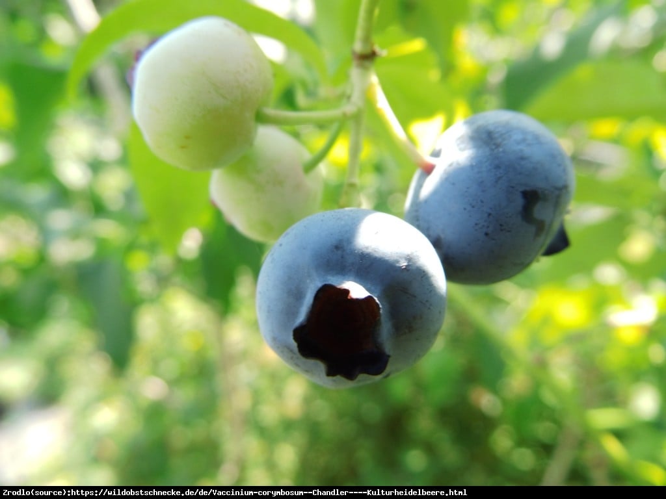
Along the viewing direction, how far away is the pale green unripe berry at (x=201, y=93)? about 80 mm
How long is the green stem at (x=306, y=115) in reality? about 11 mm
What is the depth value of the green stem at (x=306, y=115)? about 84 mm
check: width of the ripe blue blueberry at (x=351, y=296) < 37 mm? yes
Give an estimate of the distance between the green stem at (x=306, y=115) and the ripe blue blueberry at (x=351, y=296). about 25 mm
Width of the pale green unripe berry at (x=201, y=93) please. about 13 mm
